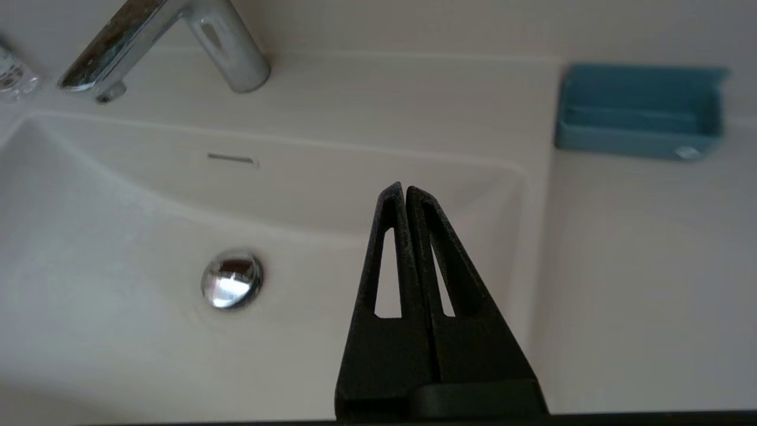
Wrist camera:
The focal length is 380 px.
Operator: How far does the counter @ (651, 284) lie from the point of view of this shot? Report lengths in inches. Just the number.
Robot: 11.4
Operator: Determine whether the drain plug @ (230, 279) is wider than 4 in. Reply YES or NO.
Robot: NO
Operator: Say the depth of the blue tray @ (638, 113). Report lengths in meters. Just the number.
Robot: 0.326
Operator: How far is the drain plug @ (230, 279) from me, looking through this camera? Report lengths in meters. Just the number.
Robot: 0.421
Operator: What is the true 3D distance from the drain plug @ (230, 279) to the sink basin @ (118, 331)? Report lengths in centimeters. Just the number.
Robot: 14.3
